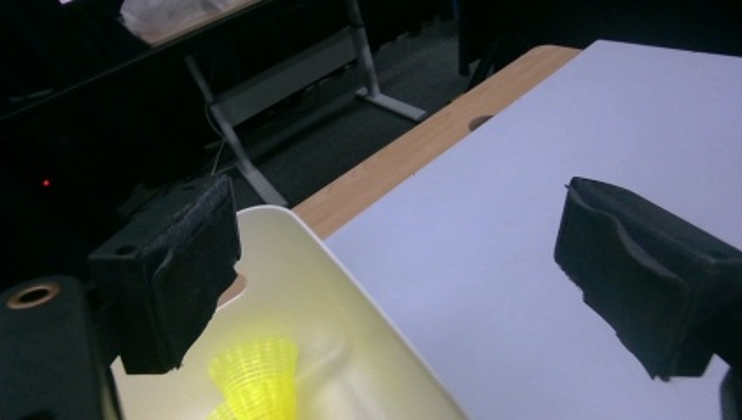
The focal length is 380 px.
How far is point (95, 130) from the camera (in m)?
1.388
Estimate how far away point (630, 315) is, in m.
0.075
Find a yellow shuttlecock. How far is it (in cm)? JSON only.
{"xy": [254, 371], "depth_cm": 26.0}
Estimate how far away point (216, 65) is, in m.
1.572
